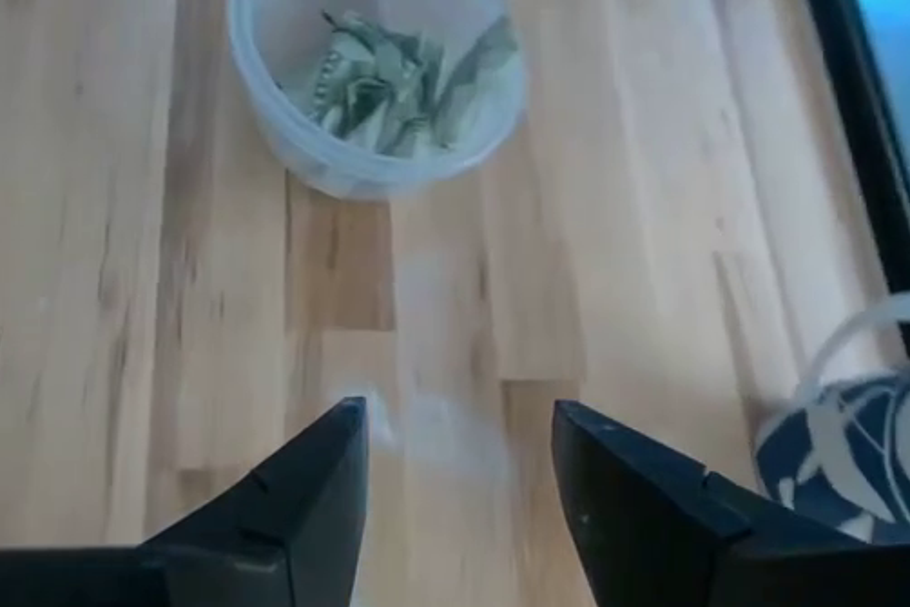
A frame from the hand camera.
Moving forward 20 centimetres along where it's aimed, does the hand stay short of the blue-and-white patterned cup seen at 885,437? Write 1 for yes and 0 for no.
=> 0
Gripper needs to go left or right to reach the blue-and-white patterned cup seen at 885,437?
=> Hmm, right.
